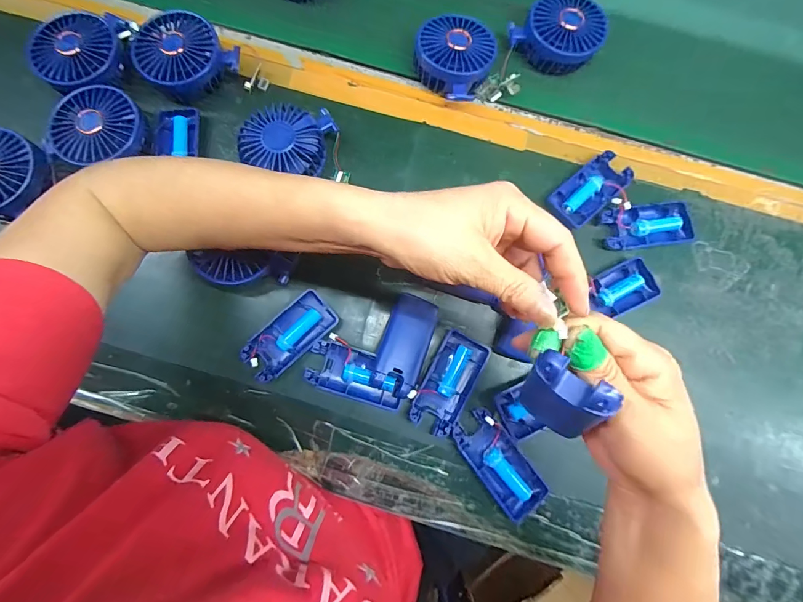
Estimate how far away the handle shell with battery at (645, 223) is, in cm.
40.8
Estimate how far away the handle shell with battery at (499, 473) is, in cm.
35.8
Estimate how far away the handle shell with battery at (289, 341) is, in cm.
37.2
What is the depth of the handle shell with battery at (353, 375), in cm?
36.4
